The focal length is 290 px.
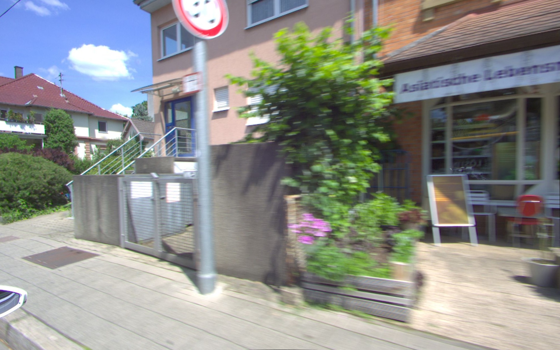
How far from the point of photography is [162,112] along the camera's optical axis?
36.3 ft

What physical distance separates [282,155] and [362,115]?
70.9 inches

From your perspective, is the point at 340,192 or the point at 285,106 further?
the point at 340,192

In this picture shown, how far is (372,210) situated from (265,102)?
7.44 feet

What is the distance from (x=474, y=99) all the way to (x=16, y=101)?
34.2m

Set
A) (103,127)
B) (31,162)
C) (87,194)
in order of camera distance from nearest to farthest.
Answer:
(87,194)
(31,162)
(103,127)

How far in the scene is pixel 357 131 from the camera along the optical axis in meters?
4.28

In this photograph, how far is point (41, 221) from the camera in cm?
776

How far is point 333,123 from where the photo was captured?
4.02 m

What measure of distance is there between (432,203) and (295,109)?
353 centimetres

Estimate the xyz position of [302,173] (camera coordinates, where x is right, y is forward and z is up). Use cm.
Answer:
(26, 329, 7)

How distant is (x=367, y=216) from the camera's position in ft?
14.6

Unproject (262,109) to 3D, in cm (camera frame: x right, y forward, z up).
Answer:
(-22, 350, 83)

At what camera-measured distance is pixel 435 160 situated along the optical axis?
6.55 meters

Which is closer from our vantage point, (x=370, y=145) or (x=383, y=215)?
(x=383, y=215)

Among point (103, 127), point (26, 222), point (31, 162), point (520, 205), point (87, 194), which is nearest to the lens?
point (520, 205)

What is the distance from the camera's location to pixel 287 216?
10.2 feet

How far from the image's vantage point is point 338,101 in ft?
12.0

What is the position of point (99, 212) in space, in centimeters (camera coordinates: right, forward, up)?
(-343, 544, -58)

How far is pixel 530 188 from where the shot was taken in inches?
209

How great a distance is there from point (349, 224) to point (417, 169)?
2.76 metres

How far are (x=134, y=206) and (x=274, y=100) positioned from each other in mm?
3368

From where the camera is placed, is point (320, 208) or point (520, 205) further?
point (520, 205)
